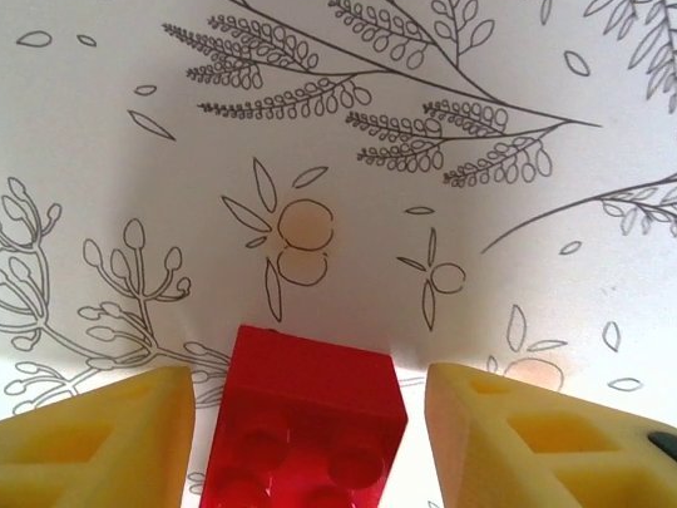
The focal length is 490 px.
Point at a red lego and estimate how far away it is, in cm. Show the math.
Position in the image: (304, 433)
Endpoints: (219, 415), (396, 453)
Span in the image = √((396 − 219)² + (453 − 415)²) = 181 px
Actual span ≈ 3.1 cm
Depth = focal length × actual span ÷ span in the image = 490 × 3.1 ÷ 181 = 8.4 cm
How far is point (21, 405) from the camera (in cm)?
10.5
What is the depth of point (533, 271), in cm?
9.4
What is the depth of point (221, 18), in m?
0.082
